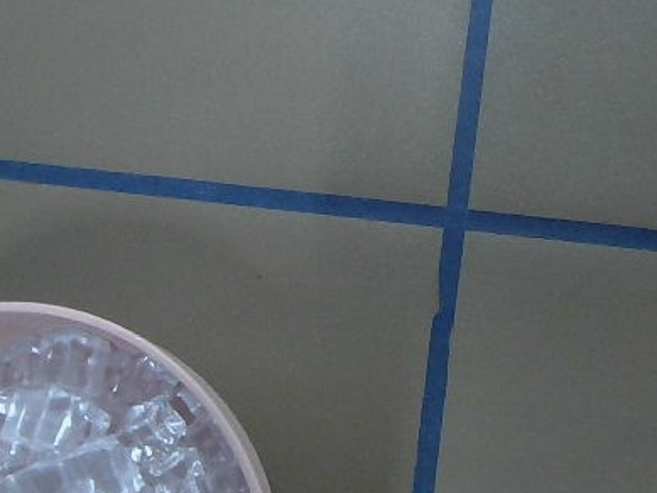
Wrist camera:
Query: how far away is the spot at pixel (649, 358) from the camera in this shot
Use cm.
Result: 34.5 cm.
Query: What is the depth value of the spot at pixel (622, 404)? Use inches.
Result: 13.6 in.
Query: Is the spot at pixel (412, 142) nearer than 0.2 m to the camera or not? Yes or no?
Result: No.
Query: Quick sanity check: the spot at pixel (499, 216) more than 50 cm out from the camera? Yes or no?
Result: No.
